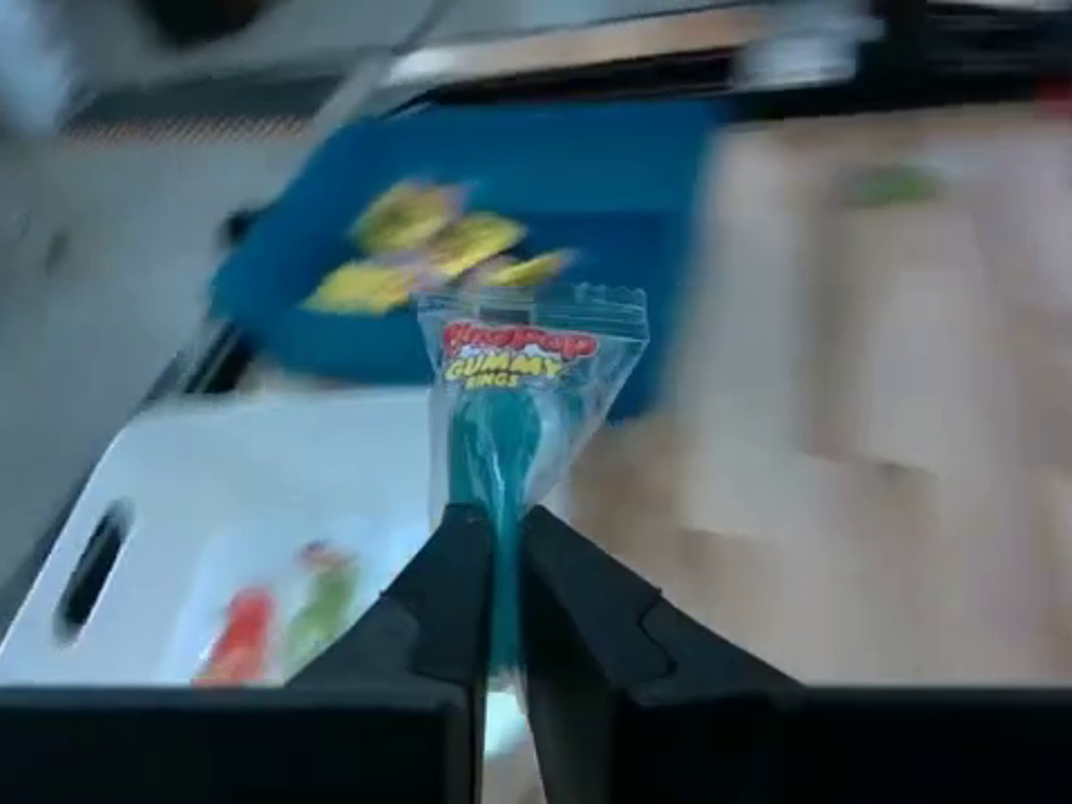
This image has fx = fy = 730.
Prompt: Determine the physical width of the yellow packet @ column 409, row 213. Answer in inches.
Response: 2.7 inches.

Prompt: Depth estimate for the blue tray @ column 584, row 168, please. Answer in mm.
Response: 455 millimetres.

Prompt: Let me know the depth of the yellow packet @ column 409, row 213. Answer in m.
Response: 0.486 metres.

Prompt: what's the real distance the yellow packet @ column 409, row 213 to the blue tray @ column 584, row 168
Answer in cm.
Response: 11.7 centimetres.

